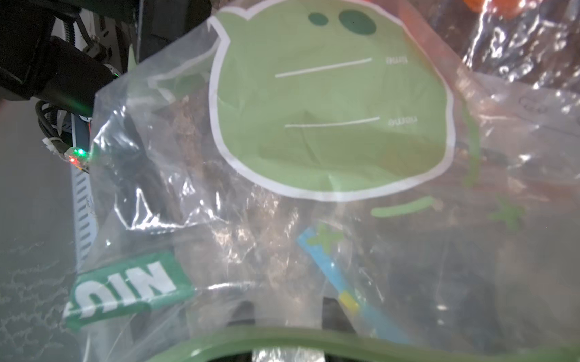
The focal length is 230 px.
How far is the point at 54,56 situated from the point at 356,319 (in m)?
0.343

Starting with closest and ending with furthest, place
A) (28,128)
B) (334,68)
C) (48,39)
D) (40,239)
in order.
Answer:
(334,68) → (48,39) → (40,239) → (28,128)

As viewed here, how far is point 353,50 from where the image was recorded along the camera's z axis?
12.3cm

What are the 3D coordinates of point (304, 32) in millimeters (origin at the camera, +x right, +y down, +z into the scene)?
(8, -74, 122)

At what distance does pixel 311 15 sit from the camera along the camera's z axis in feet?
0.407

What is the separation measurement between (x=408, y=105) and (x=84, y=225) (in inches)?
13.50

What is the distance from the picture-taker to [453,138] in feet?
0.426

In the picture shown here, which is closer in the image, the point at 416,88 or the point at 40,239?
the point at 416,88

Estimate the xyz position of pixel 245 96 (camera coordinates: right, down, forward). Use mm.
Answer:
(-23, -41, 120)

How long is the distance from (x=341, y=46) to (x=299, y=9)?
3.0 centimetres

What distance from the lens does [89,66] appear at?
0.247 metres

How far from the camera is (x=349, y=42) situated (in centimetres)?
12.4

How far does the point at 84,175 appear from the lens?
27.8cm

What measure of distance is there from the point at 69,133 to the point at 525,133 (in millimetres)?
481

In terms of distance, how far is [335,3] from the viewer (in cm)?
12.8

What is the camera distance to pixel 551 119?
133 mm

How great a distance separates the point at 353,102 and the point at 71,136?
385 millimetres

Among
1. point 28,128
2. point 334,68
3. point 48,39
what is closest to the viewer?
point 334,68

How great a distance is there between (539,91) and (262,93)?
163mm

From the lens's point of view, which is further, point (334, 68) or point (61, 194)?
point (61, 194)

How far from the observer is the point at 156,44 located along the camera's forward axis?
12.4 centimetres

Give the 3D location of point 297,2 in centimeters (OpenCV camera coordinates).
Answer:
(0.4, -9.1, 12.5)

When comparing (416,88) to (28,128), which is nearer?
(416,88)
